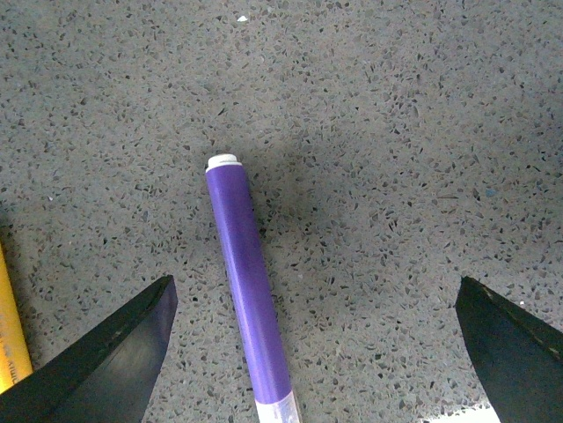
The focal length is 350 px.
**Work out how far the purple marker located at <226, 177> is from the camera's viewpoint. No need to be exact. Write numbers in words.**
One hundred forty millimetres.

